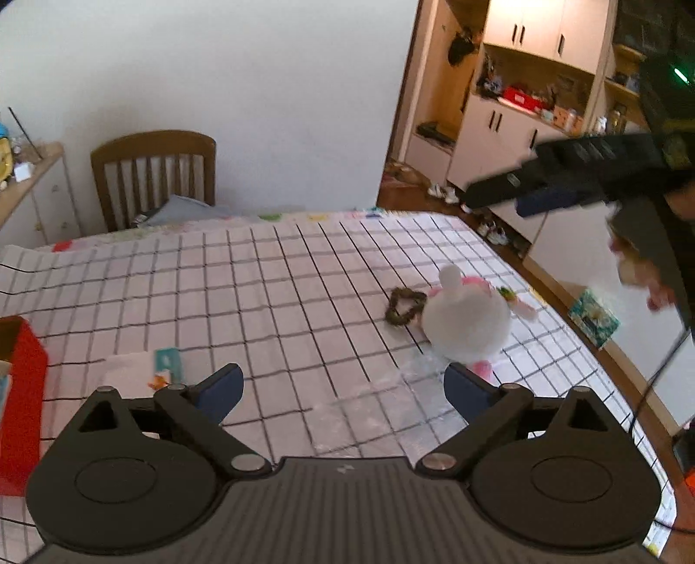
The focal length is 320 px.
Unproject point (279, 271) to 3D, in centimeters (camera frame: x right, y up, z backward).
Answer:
(-8.8, 2.3, -43.8)

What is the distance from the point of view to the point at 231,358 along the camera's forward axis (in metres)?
0.323

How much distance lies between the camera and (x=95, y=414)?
66 millimetres

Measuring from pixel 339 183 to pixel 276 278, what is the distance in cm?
100.3

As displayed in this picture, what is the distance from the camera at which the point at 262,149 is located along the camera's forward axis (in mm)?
1095

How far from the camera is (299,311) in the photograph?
38.9 centimetres

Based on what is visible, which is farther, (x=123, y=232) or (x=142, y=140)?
(x=142, y=140)

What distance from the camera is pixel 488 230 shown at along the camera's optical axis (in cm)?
225.4

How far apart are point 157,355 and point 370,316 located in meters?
0.251

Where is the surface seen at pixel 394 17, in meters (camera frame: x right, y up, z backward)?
(0.187, 1.029, -0.900)

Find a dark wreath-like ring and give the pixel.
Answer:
[404, 306]

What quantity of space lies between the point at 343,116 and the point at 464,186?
1.648 meters

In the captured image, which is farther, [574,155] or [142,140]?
[142,140]

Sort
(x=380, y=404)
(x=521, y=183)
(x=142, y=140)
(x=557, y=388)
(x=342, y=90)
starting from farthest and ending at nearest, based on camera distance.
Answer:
(x=342, y=90)
(x=142, y=140)
(x=557, y=388)
(x=380, y=404)
(x=521, y=183)

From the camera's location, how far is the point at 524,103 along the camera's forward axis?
5.713ft

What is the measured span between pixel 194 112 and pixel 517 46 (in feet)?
7.030

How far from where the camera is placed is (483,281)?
13.33 inches

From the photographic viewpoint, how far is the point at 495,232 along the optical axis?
7.313ft
